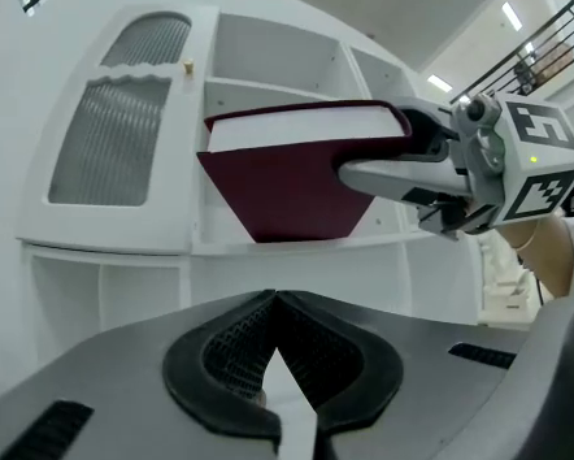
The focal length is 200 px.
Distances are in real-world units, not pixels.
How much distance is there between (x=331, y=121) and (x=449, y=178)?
9.3 cm

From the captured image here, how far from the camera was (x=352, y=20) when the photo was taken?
86.52 inches

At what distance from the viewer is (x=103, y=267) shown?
1.261 feet

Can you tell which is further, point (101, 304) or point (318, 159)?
point (101, 304)

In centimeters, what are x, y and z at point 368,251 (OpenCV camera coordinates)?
(26.8, 7.5, 63.9)

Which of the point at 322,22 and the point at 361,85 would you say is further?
the point at 322,22

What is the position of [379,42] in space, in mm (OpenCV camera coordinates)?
(1863, -3414, 2511)

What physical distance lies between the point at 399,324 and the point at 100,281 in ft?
1.973

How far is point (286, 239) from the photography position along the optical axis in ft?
1.001

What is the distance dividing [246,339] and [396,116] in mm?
174

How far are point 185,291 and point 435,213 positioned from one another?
0.309 m

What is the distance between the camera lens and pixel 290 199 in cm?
18.8

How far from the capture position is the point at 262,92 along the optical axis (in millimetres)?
341

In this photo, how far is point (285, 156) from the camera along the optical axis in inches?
5.12

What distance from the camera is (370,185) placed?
0.130 m

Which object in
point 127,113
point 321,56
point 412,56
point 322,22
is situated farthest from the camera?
point 412,56

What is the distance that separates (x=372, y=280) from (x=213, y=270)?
489 mm

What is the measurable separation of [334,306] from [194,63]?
44.9 cm

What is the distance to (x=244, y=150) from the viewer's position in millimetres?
120

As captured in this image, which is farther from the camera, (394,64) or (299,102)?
(394,64)

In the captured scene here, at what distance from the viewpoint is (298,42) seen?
0.455 m

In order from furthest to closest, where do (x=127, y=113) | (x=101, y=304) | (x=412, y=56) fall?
(x=412, y=56)
(x=101, y=304)
(x=127, y=113)

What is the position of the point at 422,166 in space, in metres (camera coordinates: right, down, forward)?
(0.093, -0.039, 0.116)
